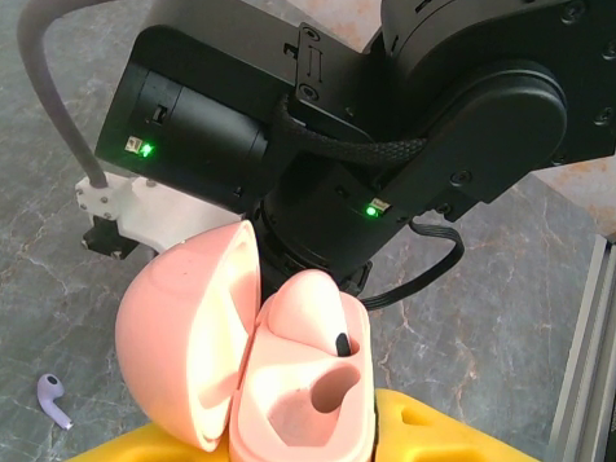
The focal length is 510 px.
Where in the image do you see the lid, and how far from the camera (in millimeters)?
(177, 338), 63 millimeters

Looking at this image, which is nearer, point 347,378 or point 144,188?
point 347,378

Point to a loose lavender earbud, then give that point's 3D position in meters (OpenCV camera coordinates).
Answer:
[51, 397], at (-0.144, 0.094, 0.279)

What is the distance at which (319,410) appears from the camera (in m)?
0.08

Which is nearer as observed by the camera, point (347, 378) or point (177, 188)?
point (347, 378)

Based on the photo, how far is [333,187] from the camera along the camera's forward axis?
0.19 meters

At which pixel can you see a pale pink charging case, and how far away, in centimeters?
[300, 443], 7.1 centimeters

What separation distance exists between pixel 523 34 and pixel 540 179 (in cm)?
61.5

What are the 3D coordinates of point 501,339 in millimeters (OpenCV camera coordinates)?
(169, 95, 447)

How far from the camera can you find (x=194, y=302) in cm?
6.8

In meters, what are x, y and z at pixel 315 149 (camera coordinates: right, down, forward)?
(0.002, -0.027, 0.169)

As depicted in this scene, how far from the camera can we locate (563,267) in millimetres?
548

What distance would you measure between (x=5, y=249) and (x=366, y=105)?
27.3cm

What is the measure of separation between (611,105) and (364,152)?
0.238ft

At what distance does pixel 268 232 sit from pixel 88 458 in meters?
0.16

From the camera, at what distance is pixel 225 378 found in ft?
0.24

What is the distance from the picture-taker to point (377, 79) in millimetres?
193

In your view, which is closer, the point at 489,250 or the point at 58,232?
the point at 58,232

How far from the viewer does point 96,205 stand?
9.53 inches

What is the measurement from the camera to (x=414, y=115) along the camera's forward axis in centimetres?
15.4
